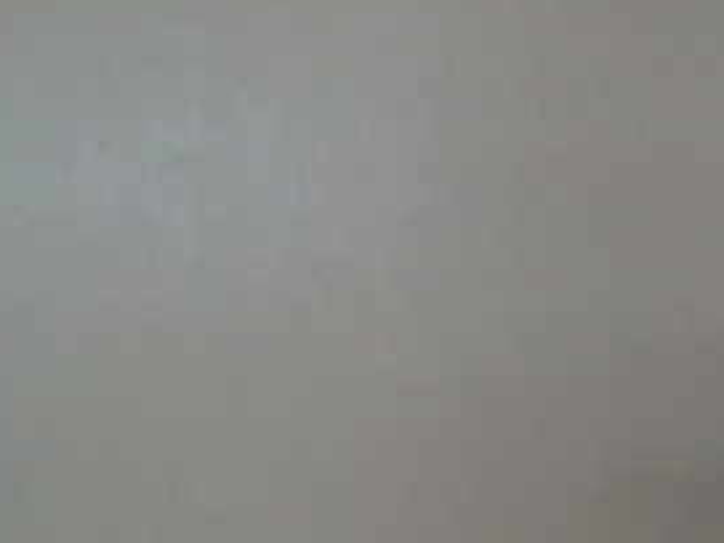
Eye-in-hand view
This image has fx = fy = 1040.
What depth does the camera see the spot at pixel column 491, row 89 at?
Options: 25 inches | 40 inches | 66 inches
25 inches
What is the distance between the camera and the spot at pixel column 600, row 411?
Options: 6 inches | 24 inches | 12 inches | 51 inches
24 inches
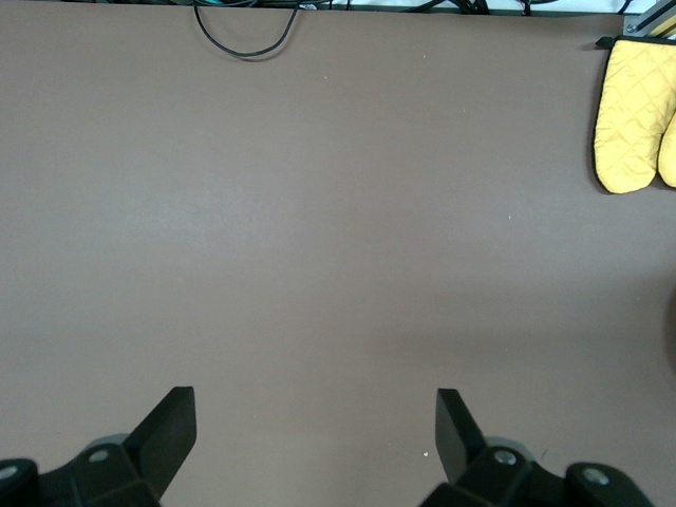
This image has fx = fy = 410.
What depth does the camera see the spot at pixel column 327, row 297 at?
Options: 65 inches | 40 inches | 25 inches
25 inches
What is the distance between the camera and the spot at pixel column 266, row 330?
Options: 12 inches | 25 inches
25 inches
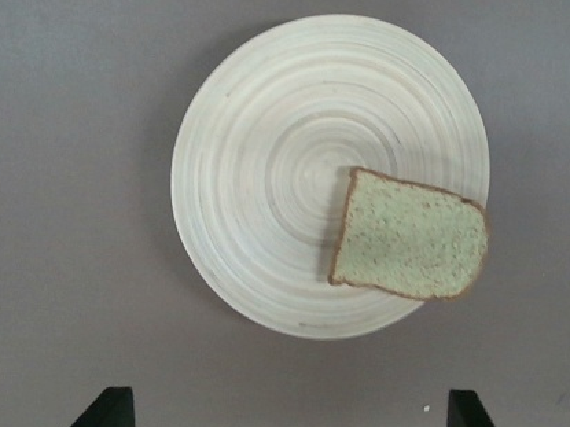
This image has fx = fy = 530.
What depth does the camera see the spot at pixel column 471, row 52 at?
Options: 21 inches | 43 inches | 88 inches
21 inches
What is the distance between the camera and the spot at pixel column 536, row 194?
Options: 41 inches | 23 inches
23 inches
